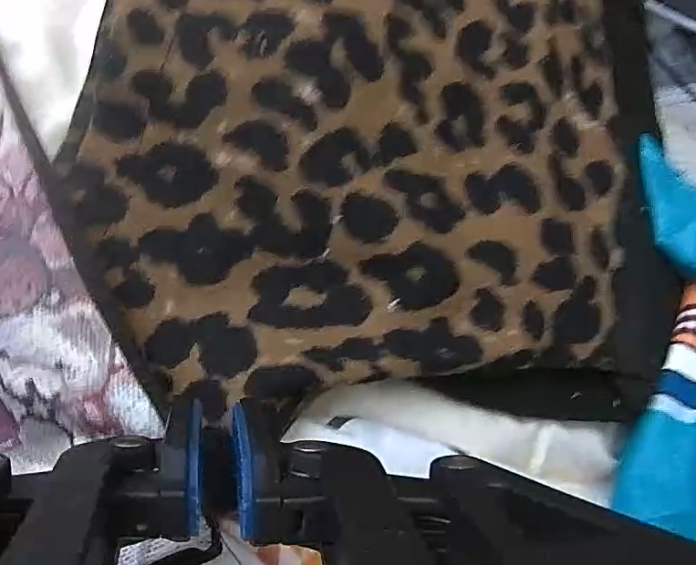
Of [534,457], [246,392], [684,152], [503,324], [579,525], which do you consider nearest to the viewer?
[579,525]

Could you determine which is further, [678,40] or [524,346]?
[678,40]

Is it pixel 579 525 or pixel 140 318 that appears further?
pixel 140 318

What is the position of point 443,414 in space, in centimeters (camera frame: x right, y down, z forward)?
(3.5, 4.6, 23.6)

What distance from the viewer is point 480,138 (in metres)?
0.226

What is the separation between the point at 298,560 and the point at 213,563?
0.026m

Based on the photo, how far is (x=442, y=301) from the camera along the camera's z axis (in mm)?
214

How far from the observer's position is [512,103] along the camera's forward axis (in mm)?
232

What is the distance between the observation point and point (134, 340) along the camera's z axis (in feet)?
0.632

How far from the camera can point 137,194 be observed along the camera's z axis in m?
0.204

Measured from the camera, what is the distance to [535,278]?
0.226m

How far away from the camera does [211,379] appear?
0.625 feet

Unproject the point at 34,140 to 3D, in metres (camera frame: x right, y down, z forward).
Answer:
(-0.098, -0.045, 0.194)

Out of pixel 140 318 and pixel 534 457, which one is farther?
pixel 534 457

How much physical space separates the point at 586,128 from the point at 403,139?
0.084 meters

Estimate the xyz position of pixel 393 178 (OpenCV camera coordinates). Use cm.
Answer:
(1.5, -3.3, 21.3)

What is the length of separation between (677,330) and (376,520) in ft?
0.798

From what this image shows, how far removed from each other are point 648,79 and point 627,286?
162 mm

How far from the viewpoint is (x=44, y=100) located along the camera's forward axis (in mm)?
213

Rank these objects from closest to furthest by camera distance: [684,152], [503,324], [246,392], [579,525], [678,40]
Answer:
1. [579,525]
2. [246,392]
3. [503,324]
4. [684,152]
5. [678,40]

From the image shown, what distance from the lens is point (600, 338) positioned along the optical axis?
0.780ft

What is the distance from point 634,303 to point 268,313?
153 millimetres

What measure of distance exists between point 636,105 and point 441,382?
20.0 cm
